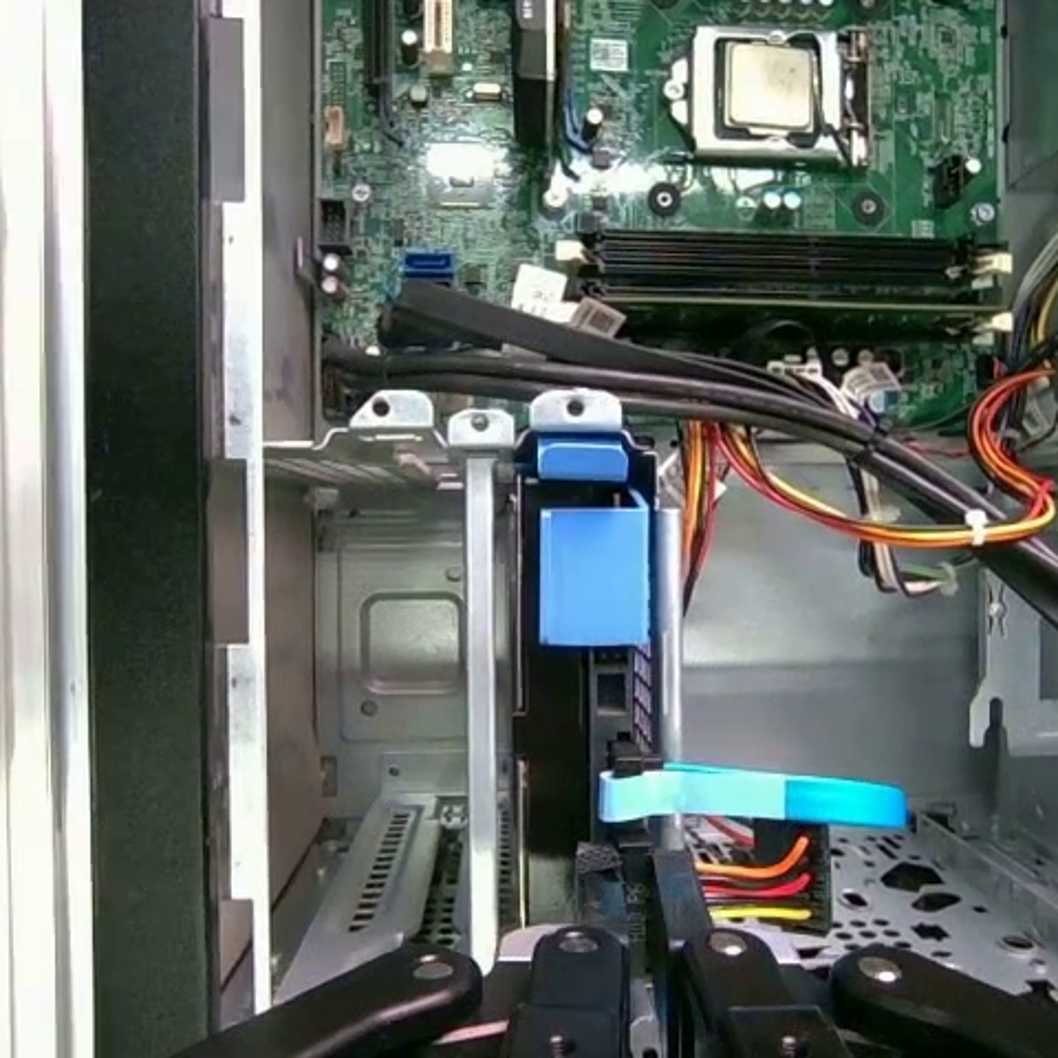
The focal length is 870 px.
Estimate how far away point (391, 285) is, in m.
0.301
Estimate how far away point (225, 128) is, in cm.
14.8
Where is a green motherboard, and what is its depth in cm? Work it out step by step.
Position in the image: (430, 170)
Edge pixels: (320, 173), (997, 173)
Size in the image = 997 - 320 = 677 px
True size ~ 24.6 cm
Depth = focal length * true size / size in the image = 870 * 24.6 / 677 = 31.6 cm
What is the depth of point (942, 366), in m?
0.320
